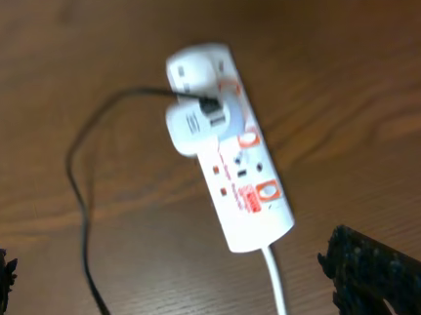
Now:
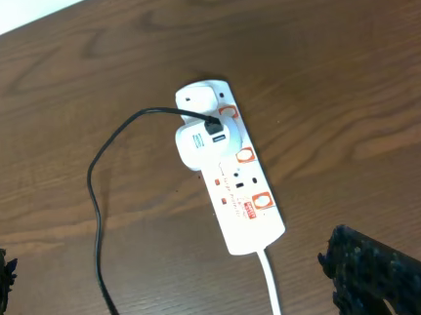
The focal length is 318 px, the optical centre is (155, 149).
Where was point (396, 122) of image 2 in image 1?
out of view
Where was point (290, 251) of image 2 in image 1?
[298, 246]
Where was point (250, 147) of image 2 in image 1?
[254, 128]
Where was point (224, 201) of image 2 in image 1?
[223, 192]
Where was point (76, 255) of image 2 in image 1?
[62, 250]
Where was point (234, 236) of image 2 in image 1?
[236, 232]
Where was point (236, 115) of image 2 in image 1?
[238, 90]
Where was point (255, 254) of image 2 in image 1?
[259, 250]
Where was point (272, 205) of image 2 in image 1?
[278, 196]
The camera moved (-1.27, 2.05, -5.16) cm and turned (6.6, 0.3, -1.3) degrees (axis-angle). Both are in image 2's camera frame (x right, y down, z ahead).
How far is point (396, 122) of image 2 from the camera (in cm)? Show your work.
Same point in image 1: out of view, so can't triangulate
Depth ≈ 35.2 cm
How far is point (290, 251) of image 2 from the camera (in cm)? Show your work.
Same point in image 1: (298, 246)
Lens distortion: small
With the camera's turn undone = (298, 246) rotated by (-6.6, -0.3, 1.3) degrees = (299, 291)
Shift in y = 291 - 251 = 40 px
Pixels from centre = 291 - 149 = 142 px
Depth = (focal length * move down - pixels from centre * move ahead) / shift = (318 * 2.05 - 142 * (-5.16)) / 40 = (651.9 - (-732.72)) / 40 = 1384.62 / 40 = 34.6 cm
